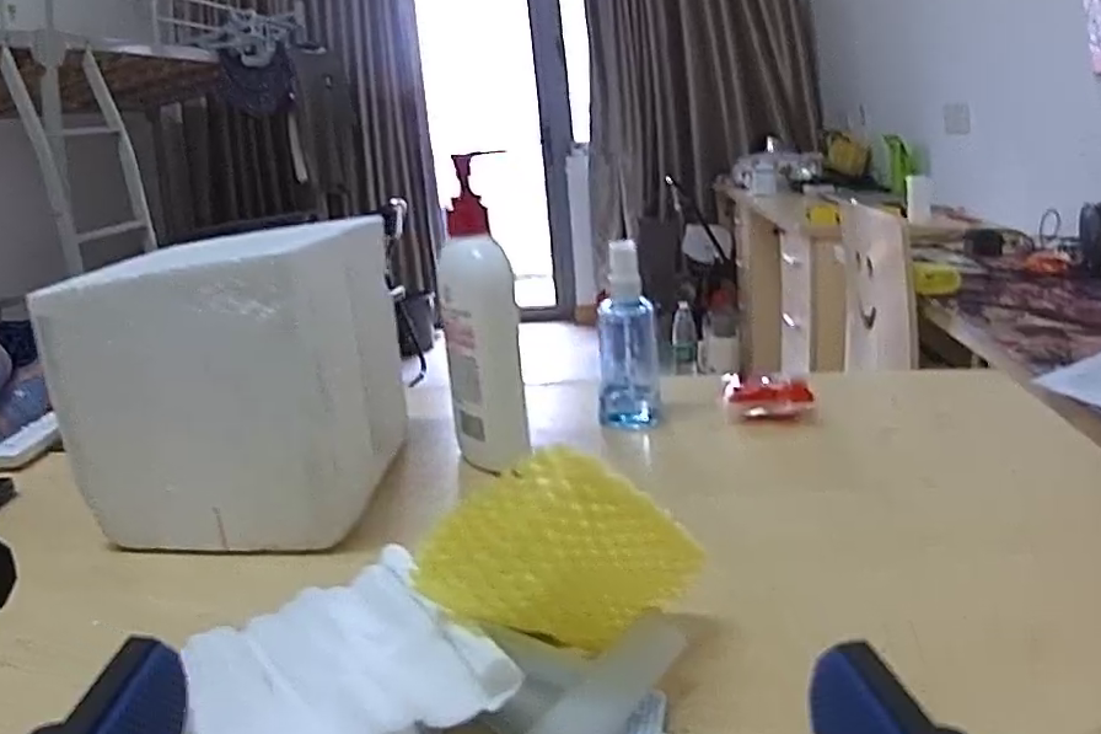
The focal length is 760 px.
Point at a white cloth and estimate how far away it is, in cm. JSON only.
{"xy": [313, 703], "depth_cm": 20.4}
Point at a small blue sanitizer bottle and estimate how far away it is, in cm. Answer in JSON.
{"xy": [628, 320], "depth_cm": 50.3}
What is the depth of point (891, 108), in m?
2.211
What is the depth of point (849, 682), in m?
0.094
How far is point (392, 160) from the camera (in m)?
3.679
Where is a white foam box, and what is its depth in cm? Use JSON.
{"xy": [225, 381], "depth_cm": 36.2}
